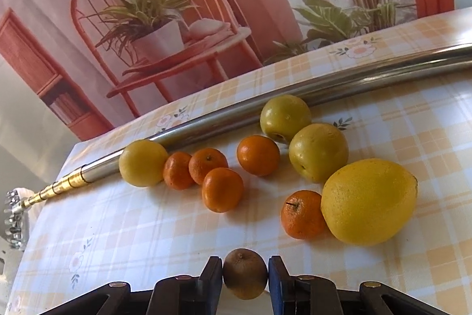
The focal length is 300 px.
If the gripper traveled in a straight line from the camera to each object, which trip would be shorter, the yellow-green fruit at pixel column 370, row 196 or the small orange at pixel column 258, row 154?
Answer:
the yellow-green fruit
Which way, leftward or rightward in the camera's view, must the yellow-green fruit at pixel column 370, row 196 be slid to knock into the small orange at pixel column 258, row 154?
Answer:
leftward
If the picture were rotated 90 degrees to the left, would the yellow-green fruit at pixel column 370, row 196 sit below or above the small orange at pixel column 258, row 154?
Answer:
above
